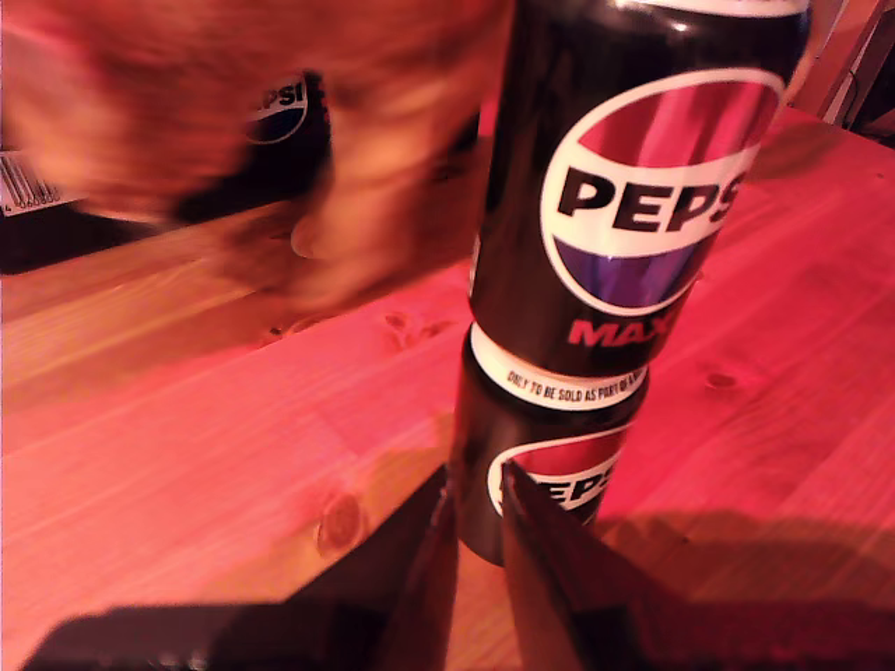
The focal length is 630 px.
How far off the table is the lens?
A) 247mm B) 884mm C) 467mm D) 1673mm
A
